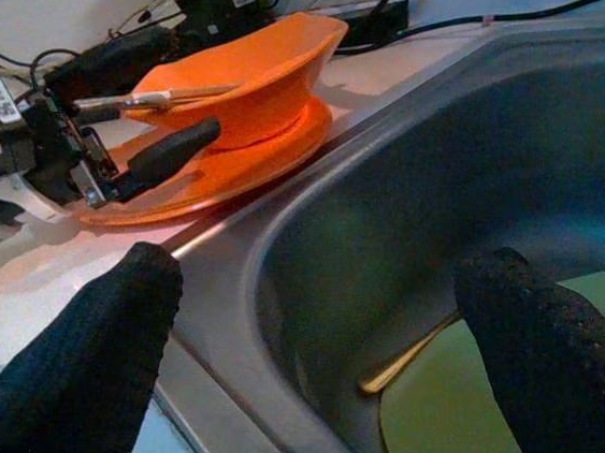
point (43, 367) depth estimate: 6 cm
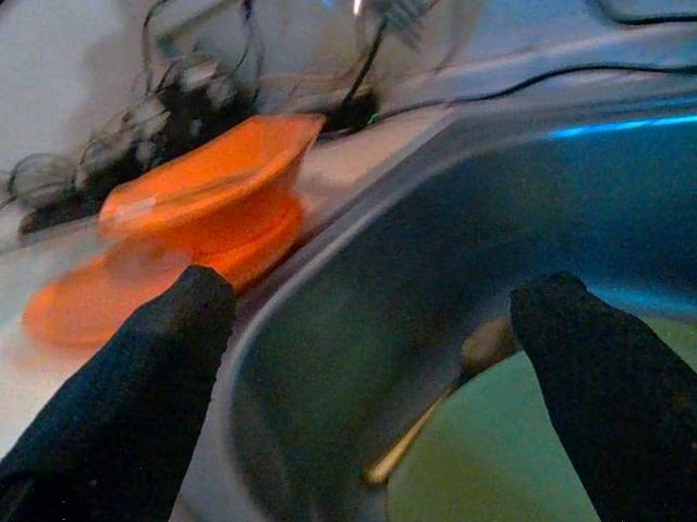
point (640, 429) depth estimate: 6 cm
